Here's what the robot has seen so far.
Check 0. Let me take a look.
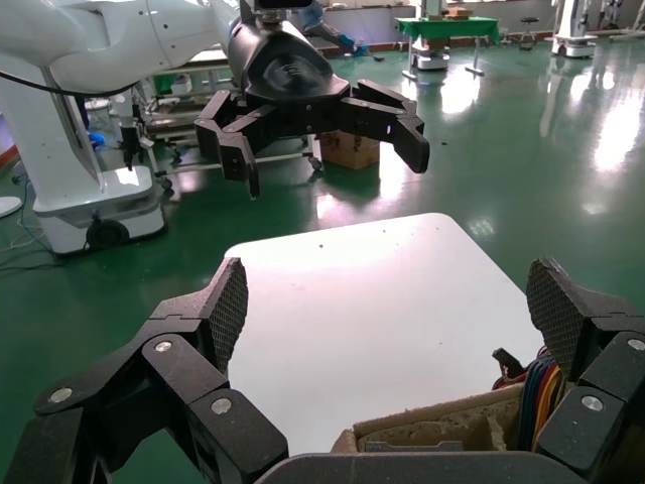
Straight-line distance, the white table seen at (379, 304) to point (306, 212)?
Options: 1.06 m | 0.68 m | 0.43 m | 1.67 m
1.67 m
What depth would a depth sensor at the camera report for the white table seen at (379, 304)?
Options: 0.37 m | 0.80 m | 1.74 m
0.80 m
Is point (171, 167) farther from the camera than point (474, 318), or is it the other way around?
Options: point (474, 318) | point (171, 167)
point (171, 167)
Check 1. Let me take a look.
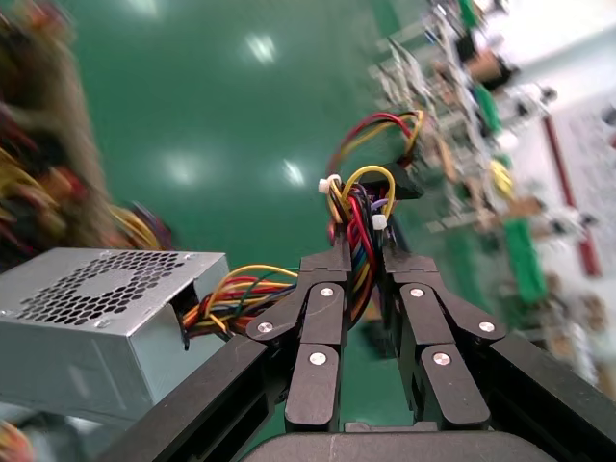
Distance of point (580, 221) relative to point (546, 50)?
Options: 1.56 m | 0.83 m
1.56 m
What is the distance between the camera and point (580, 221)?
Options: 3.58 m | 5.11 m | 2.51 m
3.58 m
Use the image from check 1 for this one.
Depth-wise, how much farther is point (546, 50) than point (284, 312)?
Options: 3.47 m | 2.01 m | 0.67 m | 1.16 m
3.47 m
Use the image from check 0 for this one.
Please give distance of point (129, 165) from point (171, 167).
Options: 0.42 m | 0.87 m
0.87 m
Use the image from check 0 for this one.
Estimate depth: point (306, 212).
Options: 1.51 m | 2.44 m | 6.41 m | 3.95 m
2.44 m
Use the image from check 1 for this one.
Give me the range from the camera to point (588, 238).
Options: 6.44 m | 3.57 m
3.57 m
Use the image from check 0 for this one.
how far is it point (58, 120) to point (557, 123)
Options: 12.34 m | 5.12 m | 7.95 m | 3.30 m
3.30 m
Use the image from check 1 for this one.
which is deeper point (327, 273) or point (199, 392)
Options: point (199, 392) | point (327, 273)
point (327, 273)
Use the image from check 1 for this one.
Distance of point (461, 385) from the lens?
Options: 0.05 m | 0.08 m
0.08 m
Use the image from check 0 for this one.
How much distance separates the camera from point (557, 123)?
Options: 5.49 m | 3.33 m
3.33 m
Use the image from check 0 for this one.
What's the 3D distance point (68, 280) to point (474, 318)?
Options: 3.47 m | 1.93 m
1.93 m
